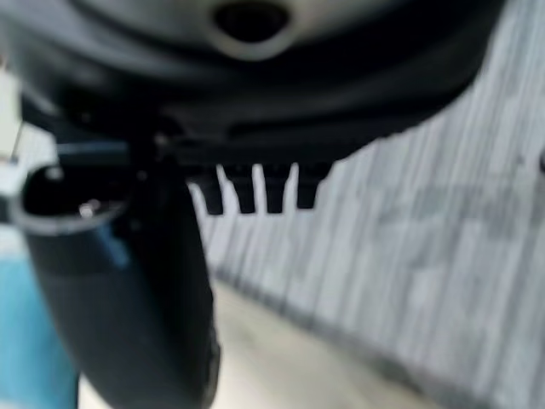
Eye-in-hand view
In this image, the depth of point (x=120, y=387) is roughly 2.6 inches.
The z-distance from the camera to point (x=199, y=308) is 2.8 inches.
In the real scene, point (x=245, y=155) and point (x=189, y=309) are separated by 1.8 inches, point to point.
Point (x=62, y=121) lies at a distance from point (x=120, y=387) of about 2.5 inches.
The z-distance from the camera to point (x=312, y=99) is 2.0 inches.
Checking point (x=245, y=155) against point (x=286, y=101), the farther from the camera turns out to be point (x=245, y=155).
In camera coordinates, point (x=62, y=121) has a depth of 1.9 inches.
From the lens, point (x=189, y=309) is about 2.6 inches away.
